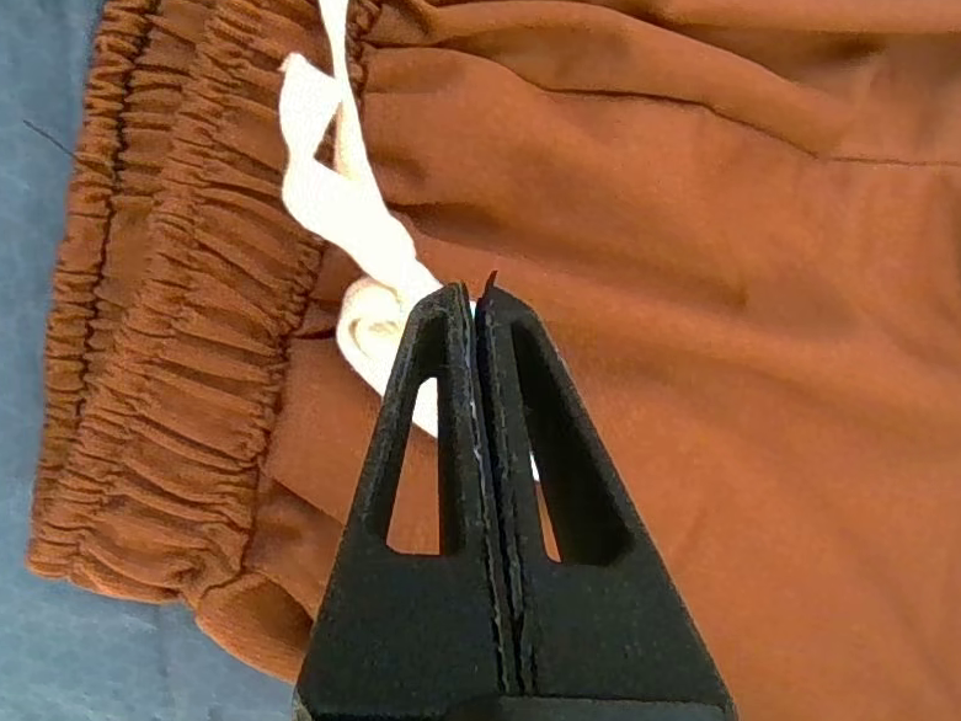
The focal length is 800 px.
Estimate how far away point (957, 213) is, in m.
0.230
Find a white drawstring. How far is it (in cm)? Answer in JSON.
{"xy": [338, 182], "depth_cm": 16.0}
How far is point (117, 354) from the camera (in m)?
0.179
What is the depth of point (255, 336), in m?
0.186
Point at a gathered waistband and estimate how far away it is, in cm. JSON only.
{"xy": [177, 255], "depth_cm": 17.9}
